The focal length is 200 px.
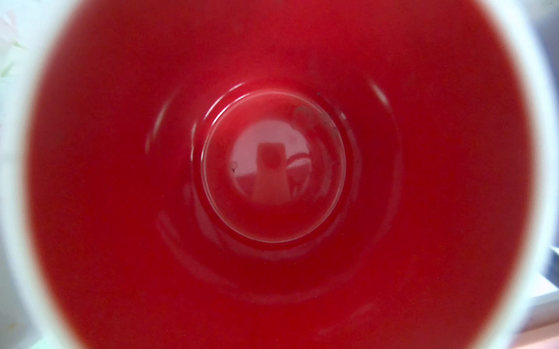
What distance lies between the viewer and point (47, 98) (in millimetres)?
38

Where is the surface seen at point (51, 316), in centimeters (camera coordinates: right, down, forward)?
(-3.7, 2.4, 3.3)

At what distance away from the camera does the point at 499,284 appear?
3.4cm

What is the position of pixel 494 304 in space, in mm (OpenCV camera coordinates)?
(38, 22, 34)

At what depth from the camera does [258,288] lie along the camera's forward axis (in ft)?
0.25

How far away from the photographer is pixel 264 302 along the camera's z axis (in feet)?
0.23

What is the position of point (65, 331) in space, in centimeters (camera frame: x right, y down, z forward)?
(-3.6, 2.7, 3.5)

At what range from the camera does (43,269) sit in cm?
3.5

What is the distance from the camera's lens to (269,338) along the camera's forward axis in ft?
0.21

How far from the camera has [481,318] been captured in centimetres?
3.4

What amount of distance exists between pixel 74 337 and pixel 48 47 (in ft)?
0.17

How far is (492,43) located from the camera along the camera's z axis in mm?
37

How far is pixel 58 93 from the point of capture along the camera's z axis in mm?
40
